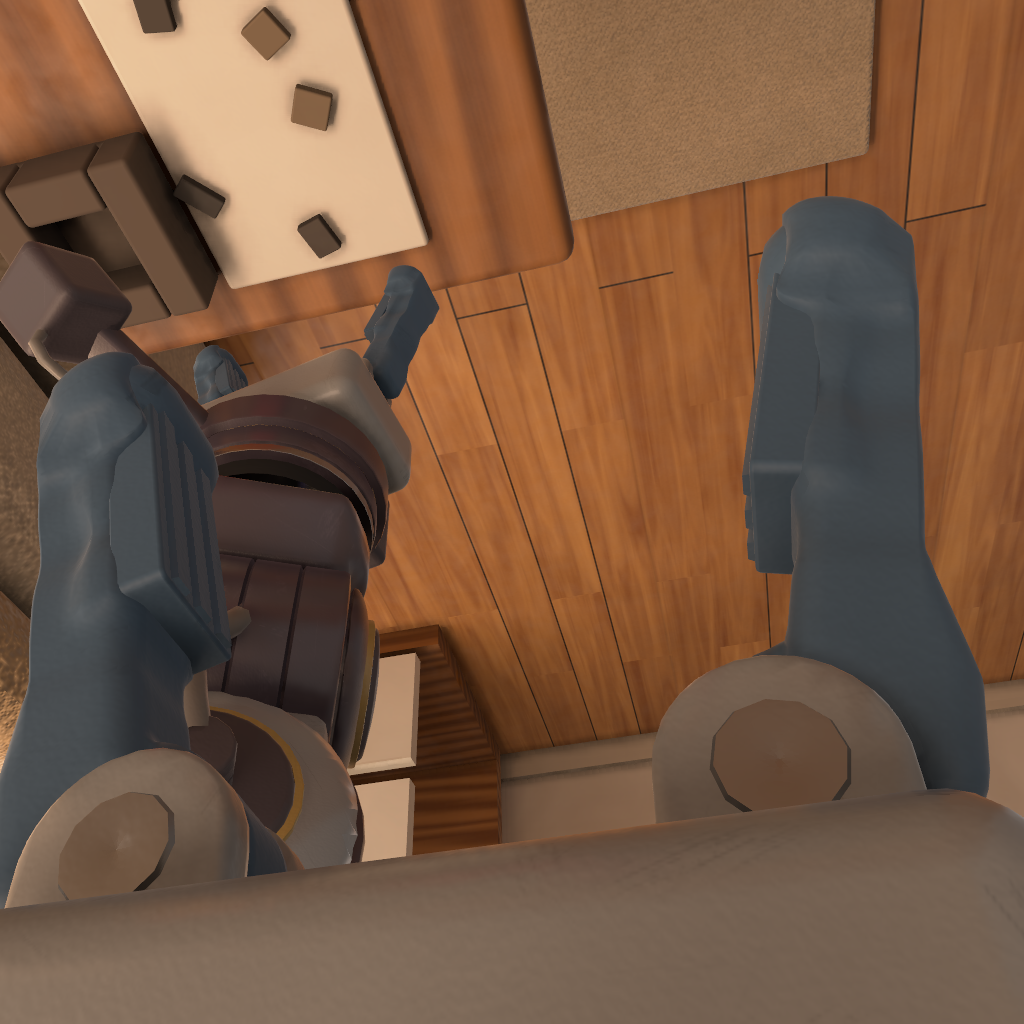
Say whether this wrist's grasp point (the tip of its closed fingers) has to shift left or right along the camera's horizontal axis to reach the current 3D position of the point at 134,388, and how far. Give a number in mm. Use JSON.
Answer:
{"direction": "left", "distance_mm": 40}

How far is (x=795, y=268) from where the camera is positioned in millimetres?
99

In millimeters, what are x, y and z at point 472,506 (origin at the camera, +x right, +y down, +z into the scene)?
(-86, -12, 2052)

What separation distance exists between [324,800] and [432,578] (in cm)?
206.3

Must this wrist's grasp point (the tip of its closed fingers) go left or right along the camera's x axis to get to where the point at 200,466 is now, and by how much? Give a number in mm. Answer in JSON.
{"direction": "left", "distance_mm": 35}

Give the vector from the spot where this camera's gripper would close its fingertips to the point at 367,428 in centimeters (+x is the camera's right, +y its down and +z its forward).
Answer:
(-4.0, -0.6, 18.0)

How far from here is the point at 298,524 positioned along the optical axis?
26.3 centimetres

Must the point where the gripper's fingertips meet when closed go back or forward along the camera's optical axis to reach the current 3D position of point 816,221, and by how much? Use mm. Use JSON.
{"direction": "back", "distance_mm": 21}

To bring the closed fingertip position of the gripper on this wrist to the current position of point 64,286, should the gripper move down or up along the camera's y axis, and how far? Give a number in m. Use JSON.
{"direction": "up", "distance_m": 0.038}

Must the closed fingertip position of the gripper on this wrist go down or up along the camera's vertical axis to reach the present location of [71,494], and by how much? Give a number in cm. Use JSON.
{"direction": "down", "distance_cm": 1.9}

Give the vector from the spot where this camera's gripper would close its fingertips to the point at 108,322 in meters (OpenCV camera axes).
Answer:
(-0.107, -0.032, 0.142)

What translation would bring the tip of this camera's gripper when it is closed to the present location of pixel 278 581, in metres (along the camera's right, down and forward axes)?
(-0.051, 0.038, 0.109)

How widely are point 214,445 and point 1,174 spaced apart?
50.1 cm

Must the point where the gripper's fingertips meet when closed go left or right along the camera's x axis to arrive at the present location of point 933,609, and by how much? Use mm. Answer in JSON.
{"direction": "right", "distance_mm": 38}

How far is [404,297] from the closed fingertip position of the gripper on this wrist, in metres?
0.249

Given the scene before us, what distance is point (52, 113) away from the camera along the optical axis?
0.632m

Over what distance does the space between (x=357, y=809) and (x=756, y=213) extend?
155.1cm

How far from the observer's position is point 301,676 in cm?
21.6

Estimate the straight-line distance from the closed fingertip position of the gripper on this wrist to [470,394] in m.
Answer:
1.716

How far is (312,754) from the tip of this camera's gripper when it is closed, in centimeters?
9.6
